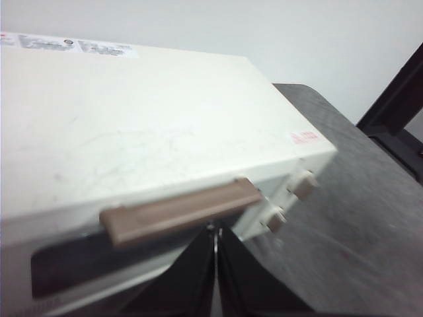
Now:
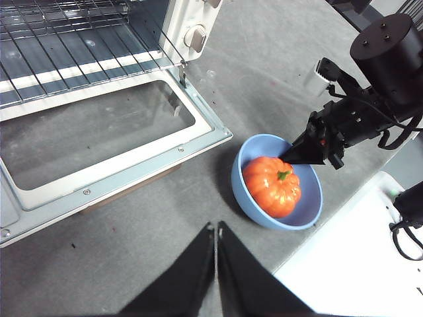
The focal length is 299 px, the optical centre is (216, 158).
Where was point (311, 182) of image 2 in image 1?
out of view
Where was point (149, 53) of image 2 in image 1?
hidden
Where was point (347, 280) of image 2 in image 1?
out of view
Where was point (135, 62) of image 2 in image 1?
hidden
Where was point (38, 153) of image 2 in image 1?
out of view
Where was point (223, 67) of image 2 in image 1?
[291, 235]
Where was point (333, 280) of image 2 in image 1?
out of view
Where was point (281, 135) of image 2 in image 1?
out of view
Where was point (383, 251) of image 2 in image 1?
out of view
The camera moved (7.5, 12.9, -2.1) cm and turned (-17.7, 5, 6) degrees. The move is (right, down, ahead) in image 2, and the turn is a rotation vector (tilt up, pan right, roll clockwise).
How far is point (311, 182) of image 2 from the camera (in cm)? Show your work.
Same point in image 1: out of view, so can't triangulate
Estimated depth ≈ 42.3 cm
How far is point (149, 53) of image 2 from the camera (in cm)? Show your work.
Same point in image 1: hidden, so can't triangulate
Estimated depth ≈ 43.6 cm
